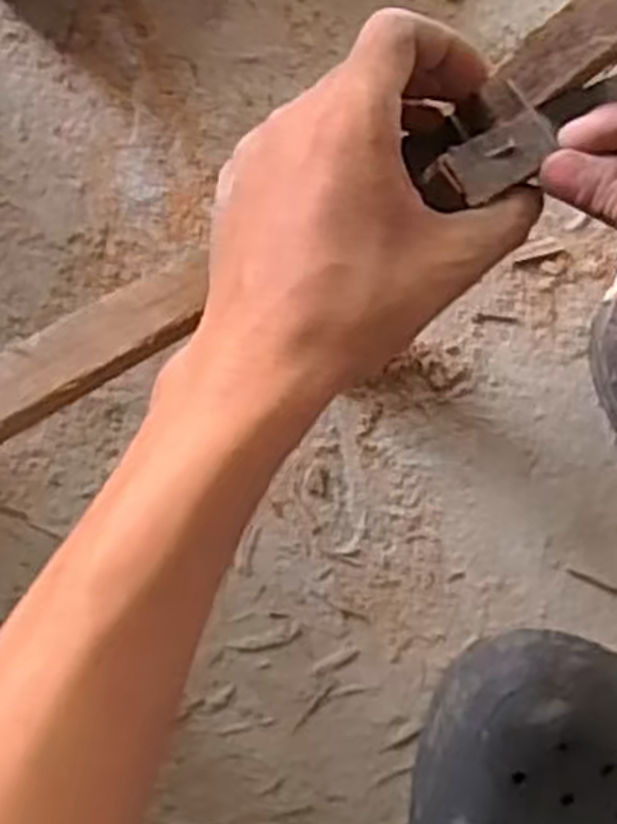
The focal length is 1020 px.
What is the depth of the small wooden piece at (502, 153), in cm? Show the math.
Opposite edges: (449, 184), (554, 127)
Actual span: about 4.1 cm
Span in the image = sqrt((554 - 449)^2 + (184 - 127)^2) = 119 px
Depth = focal length * actual span / span in the image = 1020 * 4.1 / 119 = 35.1 cm
